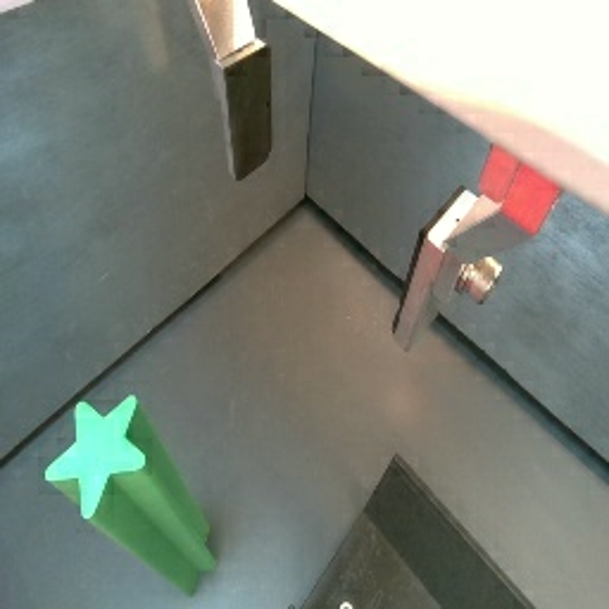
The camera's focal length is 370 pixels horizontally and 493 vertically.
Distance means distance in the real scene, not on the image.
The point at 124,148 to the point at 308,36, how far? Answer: 20.2 cm
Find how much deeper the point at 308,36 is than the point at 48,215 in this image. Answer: 9.5 cm
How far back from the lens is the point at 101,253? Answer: 30.6 cm
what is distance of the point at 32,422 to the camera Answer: 28.4 cm
